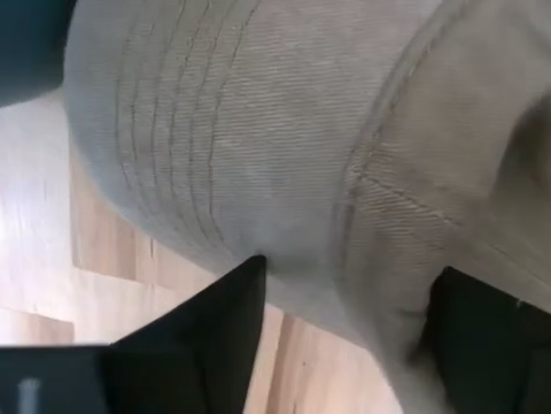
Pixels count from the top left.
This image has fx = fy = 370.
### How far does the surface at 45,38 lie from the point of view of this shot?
0.111 meters.

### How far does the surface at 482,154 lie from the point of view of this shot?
0.083 meters.

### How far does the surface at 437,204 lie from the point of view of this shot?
0.082 meters.

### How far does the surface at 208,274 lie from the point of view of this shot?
0.156 meters.

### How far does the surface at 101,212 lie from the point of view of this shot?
0.156 meters.

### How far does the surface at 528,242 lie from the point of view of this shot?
0.103 meters.

